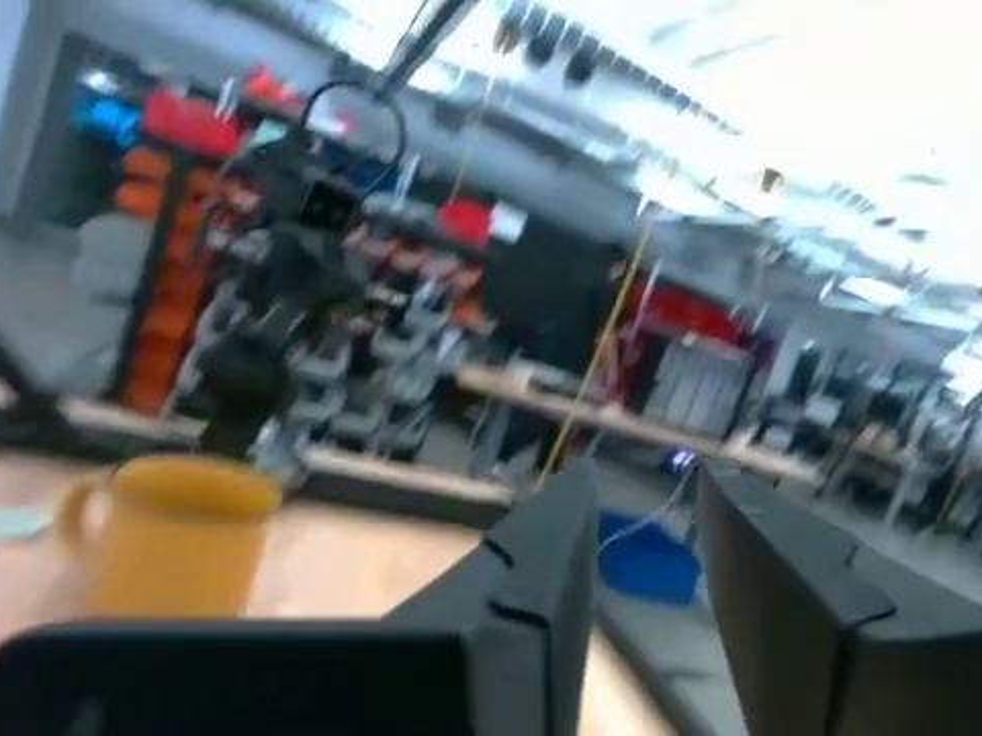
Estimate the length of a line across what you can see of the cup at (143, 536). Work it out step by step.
Actual size ~ 13.4 cm
Edges: (60, 536), (264, 536)
Size in the image = 264 - 60 = 204 px
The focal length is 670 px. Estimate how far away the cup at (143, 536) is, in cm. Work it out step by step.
Distance = focal length * actual size / size in the image = 670 * 13.4 / 204 = 44.0 cm
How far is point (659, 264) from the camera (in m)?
4.925
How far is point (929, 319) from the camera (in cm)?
506.5
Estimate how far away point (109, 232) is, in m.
2.431
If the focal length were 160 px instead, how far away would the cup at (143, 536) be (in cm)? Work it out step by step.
Distance = focal length * actual size / size in the image = 160 * 13.4 / 204 = 10.5 cm
